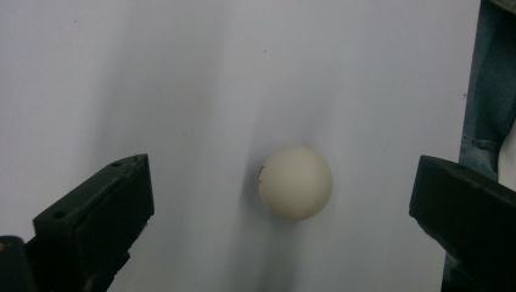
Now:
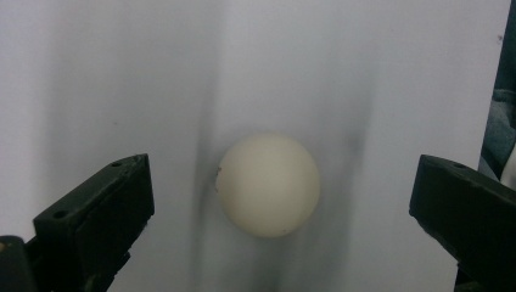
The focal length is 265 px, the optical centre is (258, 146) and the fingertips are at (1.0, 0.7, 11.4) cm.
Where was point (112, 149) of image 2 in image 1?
[179, 157]
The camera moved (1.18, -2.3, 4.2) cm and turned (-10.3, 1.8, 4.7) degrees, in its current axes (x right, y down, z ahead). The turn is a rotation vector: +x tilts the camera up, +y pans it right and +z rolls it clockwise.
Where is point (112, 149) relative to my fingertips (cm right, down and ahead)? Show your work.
Match in image 1: (179, 157)
Lens distortion: small
With the camera's turn undone = (179, 157) rotated by (10.3, -1.8, -4.7) degrees = (168, 116)
Disparity in x = 168 - 112 = 56 px
Pixels from centre = 168 - 258 = -90 px
Depth = (focal length * move right - pixels from centre * move ahead) / disparity = (265 * 1.18 - (-90) * 4.2) / 56 = (312.7 - (-378)) / 56 = 690.7 / 56 = 12.3 cm
Right of the camera = (x - centre x) * depth / focal length = (112 - 258) * 12.3 / 265 = -6.8 cm
Down from the camera = (y - centre y) * depth / focal length = (149 - 146) * 12.3 / 265 = 0.1 cm
Offset = (right, down, depth) - fingertips = (-6.8, 0.1, 12.3) - (1.0, 0.7, 11.4) = (-7.8, -0.6, 0.9) cm
If I closed now, would that point be between the fingertips? no
